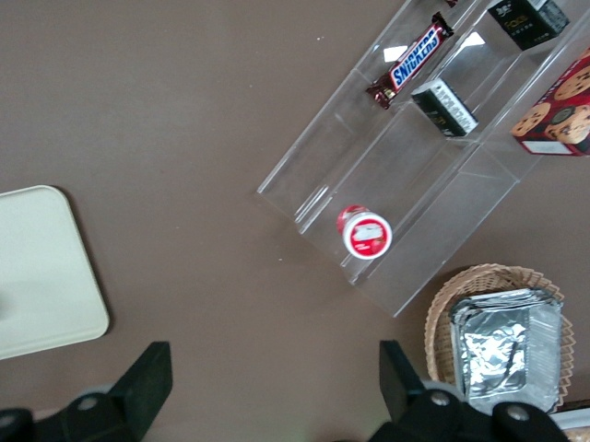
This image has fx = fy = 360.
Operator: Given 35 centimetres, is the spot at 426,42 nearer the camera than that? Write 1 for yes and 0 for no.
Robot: 0
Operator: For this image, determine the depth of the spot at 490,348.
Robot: Roughly 58.4 centimetres from the viewpoint.
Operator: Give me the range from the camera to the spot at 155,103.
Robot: Close to 53.7 centimetres.
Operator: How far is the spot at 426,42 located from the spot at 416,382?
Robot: About 50.3 centimetres, straight-line.
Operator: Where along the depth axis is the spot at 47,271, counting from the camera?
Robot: The camera is 57.9 centimetres from the spot at 47,271.
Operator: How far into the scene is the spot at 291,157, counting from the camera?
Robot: It's roughly 56.1 centimetres from the lens.
